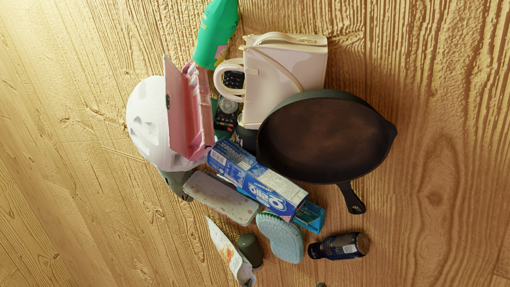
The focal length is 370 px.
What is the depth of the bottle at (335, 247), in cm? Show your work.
Endpoints: (307, 251), (370, 243)
True span ≈ 14.9 cm
Apparent span = √((370 - 307)² + (251 - 243)²) = 64 px
Distance from the camera = focal length · true span / apparent span = 370 · 14.9 / 64 = 86.1 cm
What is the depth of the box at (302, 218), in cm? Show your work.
Endpoints: (217, 174), (322, 227)
True span ≈ 27.9 cm
Apparent span = √((322 - 217)² + (227 - 174)²) = 118 px
Distance from the camera = focal length · true span / apparent span = 370 · 27.9 / 118 = 87.5 cm
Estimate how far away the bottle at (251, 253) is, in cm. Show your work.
Endpoints: (243, 234), (260, 268)
True span ≈ 11.5 cm
Apparent span = √((260 - 243)² + (268 - 234)²) = 38 px
Distance from the camera = focal length · true span / apparent span = 370 · 11.5 / 38 = 112.0 cm
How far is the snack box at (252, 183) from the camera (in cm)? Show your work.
Endpoints: (212, 148), (300, 209)
True span ≈ 22.4 cm
Apparent span = √((300 - 212)² + (209 - 148)²) = 107 px
Distance from the camera = focal length · true span / apparent span = 370 · 22.4 / 107 = 77.5 cm
